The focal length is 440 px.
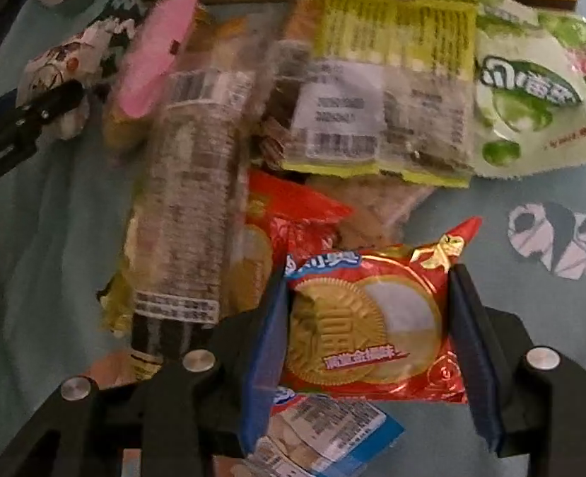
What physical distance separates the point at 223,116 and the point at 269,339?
0.367 feet

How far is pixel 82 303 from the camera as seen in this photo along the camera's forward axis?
25.7 cm

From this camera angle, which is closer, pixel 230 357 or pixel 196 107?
pixel 230 357

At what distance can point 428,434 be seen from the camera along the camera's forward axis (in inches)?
6.54

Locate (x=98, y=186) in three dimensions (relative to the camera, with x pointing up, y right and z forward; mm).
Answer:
(31, -135, 277)

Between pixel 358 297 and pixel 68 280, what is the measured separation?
9.15 inches

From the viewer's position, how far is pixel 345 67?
0.169 metres

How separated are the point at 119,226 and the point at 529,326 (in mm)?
234

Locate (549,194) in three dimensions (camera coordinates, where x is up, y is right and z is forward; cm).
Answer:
(1.7, 11.5, 17.0)

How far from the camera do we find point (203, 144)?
0.562 feet

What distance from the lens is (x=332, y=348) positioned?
109 millimetres

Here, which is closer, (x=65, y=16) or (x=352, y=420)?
(x=352, y=420)

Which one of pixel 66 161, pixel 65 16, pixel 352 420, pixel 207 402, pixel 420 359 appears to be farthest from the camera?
pixel 65 16

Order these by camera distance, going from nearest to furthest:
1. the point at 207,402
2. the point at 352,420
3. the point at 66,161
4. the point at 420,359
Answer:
1. the point at 207,402
2. the point at 420,359
3. the point at 352,420
4. the point at 66,161

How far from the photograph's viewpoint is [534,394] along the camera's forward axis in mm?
67

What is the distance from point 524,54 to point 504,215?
0.253ft

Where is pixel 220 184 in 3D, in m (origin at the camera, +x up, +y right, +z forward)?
(0.021, -0.029, 0.171)

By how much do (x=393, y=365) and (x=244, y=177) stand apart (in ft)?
0.330

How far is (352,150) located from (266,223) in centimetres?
4.6

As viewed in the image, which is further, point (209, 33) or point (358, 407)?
point (209, 33)

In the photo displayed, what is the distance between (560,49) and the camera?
0.163 metres

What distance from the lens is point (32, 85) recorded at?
0.829 ft

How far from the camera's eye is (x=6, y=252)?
30.5 cm
